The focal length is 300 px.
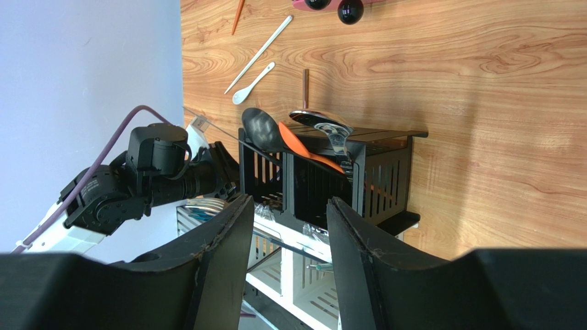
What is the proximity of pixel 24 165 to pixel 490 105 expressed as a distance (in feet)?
2.874

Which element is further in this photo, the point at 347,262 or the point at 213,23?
the point at 213,23

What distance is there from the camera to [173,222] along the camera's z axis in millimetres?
921

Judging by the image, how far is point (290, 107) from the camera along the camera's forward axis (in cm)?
49.4

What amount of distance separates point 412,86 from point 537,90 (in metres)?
0.115

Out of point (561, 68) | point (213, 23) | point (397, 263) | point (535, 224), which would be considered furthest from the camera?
point (213, 23)

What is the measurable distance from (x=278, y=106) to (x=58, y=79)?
529mm

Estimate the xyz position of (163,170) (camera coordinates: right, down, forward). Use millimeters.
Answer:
(-172, 9, 403)

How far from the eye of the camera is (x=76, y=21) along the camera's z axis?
25.80 inches

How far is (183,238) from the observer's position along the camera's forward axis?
0.090 meters

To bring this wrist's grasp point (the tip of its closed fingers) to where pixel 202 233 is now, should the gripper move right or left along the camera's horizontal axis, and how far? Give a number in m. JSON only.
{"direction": "left", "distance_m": 0.027}

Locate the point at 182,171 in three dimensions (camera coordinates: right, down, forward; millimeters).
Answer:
(-156, 11, 430)

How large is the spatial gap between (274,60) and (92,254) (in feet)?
2.332

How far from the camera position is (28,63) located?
2.039 ft

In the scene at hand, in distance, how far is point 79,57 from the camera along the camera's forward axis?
673 mm

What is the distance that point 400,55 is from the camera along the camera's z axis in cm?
34.7

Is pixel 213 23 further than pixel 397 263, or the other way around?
pixel 213 23

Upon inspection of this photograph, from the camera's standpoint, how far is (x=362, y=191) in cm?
25.8

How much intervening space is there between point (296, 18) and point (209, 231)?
1.445ft

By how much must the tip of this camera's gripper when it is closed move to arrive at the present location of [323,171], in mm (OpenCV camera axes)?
(40, -8, 204)

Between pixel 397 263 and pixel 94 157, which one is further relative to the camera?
pixel 94 157

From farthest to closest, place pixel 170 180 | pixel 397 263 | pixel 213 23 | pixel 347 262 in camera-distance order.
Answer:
pixel 213 23, pixel 170 180, pixel 347 262, pixel 397 263

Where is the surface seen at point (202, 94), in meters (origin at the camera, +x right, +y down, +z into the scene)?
(-0.207, -0.166, 0.702)

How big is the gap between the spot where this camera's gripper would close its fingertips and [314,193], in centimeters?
20.2

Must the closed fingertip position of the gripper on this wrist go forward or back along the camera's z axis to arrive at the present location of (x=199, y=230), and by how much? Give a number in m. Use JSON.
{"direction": "back", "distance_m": 0.054}

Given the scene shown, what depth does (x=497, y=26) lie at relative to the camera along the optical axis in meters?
0.276

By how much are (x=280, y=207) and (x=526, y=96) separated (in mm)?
269
